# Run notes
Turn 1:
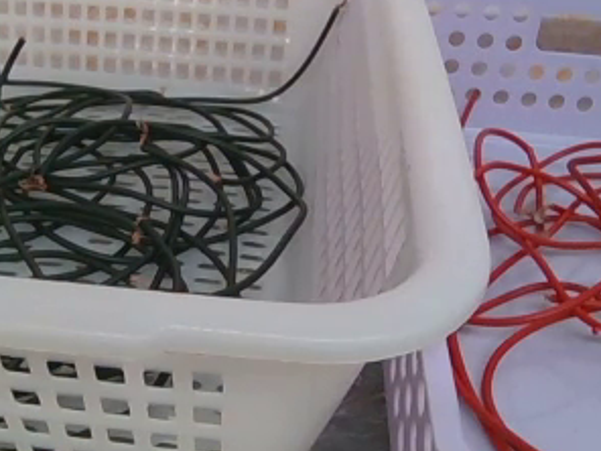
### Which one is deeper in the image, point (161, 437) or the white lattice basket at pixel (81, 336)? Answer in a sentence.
Point (161, 437) is more distant.

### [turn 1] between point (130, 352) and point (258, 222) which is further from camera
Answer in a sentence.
It would be point (258, 222).

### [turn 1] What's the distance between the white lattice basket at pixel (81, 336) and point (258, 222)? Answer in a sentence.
I'd say 0.192 m.

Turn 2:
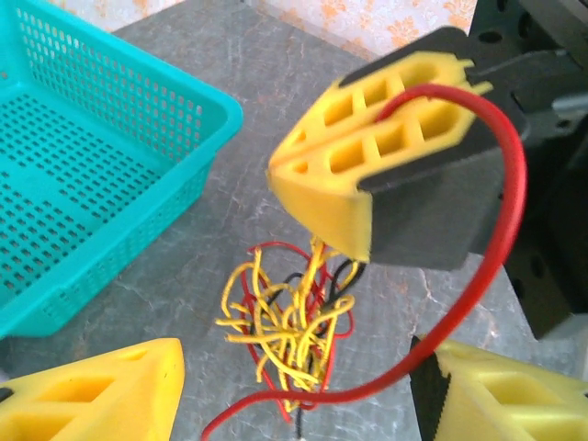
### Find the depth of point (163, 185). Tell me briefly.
0.253 m from the camera.

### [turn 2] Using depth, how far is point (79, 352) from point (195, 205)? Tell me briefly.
Best guess: 0.166 m.

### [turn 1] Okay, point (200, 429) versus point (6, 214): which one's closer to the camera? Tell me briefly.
Point (200, 429), I think.

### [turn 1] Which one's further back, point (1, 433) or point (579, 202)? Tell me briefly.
Looks like point (579, 202).

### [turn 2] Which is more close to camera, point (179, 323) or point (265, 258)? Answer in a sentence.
The closer one is point (179, 323).

